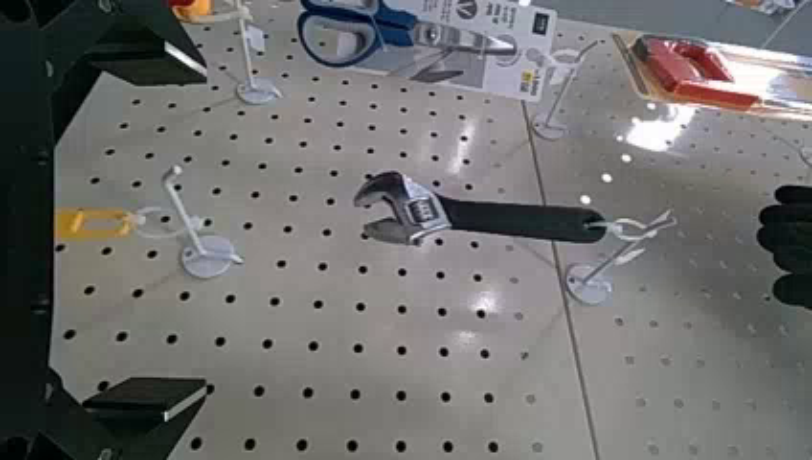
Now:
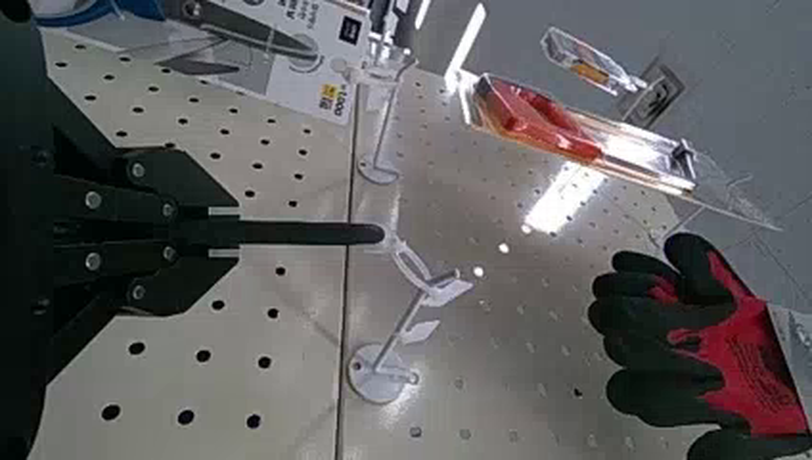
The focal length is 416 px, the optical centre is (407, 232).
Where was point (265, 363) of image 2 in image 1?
[514, 280]
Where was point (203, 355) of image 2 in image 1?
[477, 277]
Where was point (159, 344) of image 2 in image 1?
[451, 272]
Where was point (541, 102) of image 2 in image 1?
[694, 52]
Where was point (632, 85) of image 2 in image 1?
[788, 4]
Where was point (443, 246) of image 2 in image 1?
[612, 187]
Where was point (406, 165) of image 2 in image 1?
[568, 119]
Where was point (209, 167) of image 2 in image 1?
[433, 147]
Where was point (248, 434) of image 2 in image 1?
[518, 323]
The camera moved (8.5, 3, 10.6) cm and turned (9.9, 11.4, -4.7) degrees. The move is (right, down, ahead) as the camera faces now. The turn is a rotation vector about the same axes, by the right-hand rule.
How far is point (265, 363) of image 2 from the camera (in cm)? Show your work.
In image 1: (514, 280)
Lens distortion: small
With the camera's turn undone = (514, 280) rotated by (-9.9, -11.4, 4.7) degrees = (424, 358)
Shift in x = 424 - 265 = 159 px
Pixels from centre = 424 - 407 = 17 px
Depth = (focal length * move right - pixels from centre * move ahead) / shift = (416 * 8.5 - 17 * 10.6) / 159 = (3536 - 180.2) / 159 = 3355.8 / 159 = 21.1 cm
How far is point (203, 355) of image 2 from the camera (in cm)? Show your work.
In image 1: (477, 277)
Lens distortion: small
With the camera's turn undone = (477, 277) rotated by (-9.9, -11.4, 4.7) degrees = (387, 353)
Shift in x = 387 - 203 = 184 px
Pixels from centre = 387 - 407 = -20 px
Depth = (focal length * move right - pixels from centre * move ahead) / shift = (416 * 8.5 - (-20) * 10.6) / 184 = (3536 - (-212)) / 184 = 3748 / 184 = 20.4 cm
